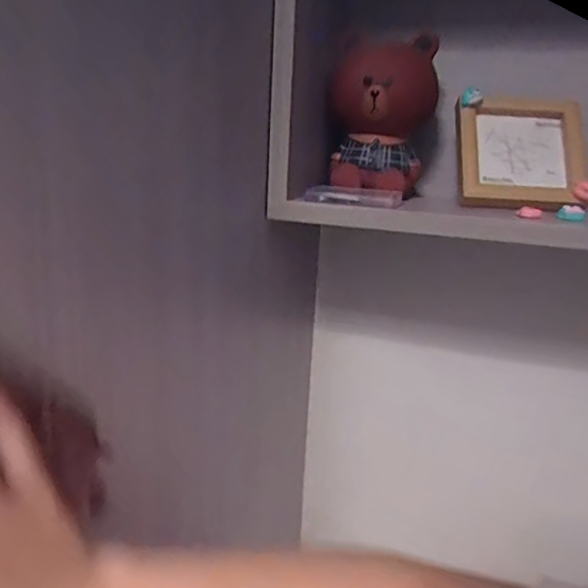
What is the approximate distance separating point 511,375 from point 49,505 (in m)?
0.578

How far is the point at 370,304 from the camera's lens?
0.685 meters

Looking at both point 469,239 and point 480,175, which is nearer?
point 469,239

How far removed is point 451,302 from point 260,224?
0.242 metres

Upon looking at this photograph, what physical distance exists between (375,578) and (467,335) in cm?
39.3

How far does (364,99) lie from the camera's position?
55.3cm

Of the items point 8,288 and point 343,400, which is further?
point 343,400

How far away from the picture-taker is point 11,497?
0.234 m

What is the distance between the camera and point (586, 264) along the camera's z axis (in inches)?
18.40

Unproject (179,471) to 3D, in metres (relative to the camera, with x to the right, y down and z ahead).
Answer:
(-0.082, 0.127, 0.404)

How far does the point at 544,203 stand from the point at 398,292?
0.178 meters

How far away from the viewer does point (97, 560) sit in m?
0.267

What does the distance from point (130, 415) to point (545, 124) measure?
0.486m

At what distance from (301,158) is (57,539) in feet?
1.260

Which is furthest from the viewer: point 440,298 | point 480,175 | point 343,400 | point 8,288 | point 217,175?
point 343,400

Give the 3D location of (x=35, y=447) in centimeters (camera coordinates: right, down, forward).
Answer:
(-11.2, 6.6, 24.4)

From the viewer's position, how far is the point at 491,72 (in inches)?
22.31

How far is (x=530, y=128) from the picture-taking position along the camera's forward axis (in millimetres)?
571

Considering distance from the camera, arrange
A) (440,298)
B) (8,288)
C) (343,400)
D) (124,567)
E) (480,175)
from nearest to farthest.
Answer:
(8,288), (124,567), (480,175), (440,298), (343,400)

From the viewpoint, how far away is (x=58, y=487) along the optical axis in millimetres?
256

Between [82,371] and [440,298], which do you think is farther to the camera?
[440,298]

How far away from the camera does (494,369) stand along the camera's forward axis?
695mm

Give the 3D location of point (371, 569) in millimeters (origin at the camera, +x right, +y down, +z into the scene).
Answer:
(47, 167, 343)
